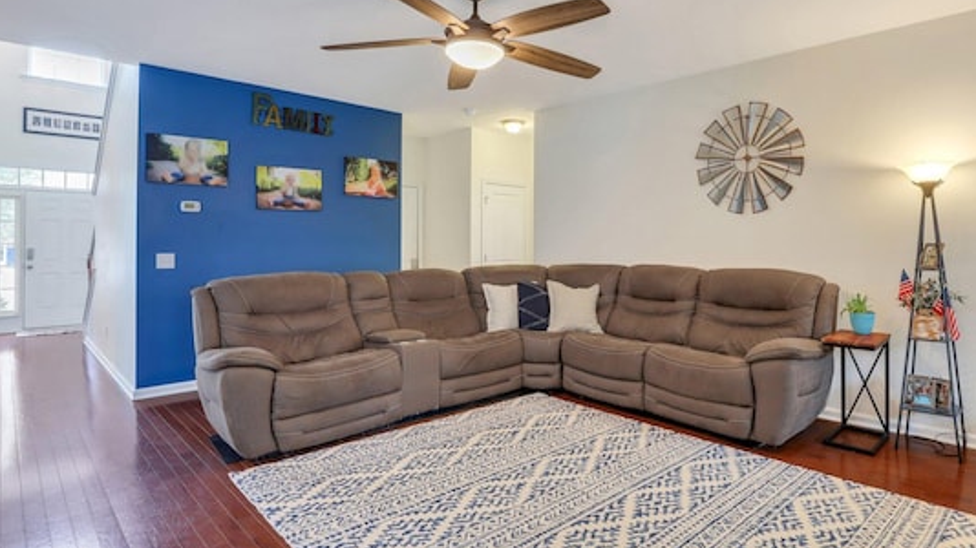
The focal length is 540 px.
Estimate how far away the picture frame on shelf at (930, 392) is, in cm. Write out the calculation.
Endpoints: (903, 395), (951, 395)
Real span ≈ 28.8 cm
Apparent span = 951 - 903 = 48 px
Depth = focal length · real span / apparent span = 540 · 28.8 / 48 = 324.0 cm
